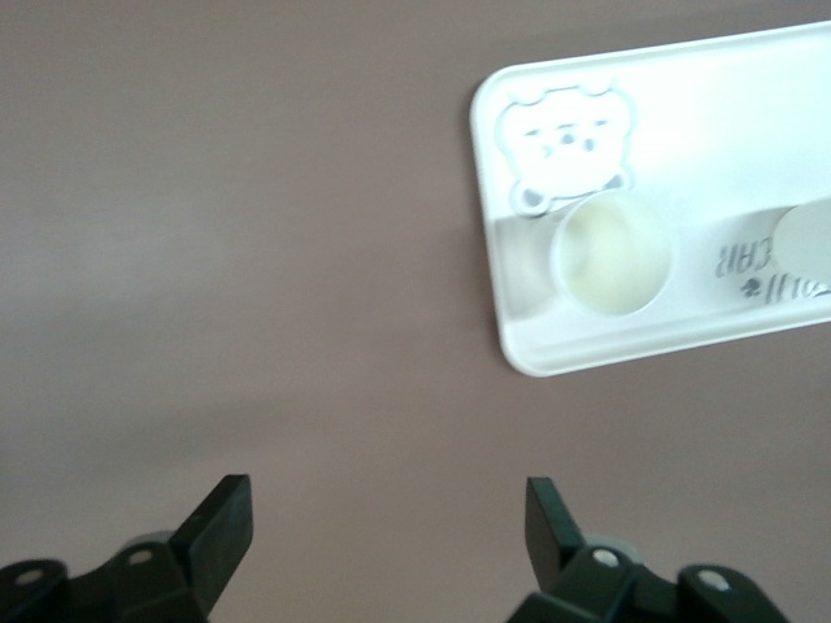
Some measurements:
The gripper must shift which way to line up with the tray at (714,126), left or right? Answer: right
how much up/down does the arm need to go, in the tool frame, to face the tray at (714,126) straight on Answer: 18.4 centimetres up
In the approach direction, what's the distance between the fingertips and the tray at (714,126)? Answer: 22.0 centimetres
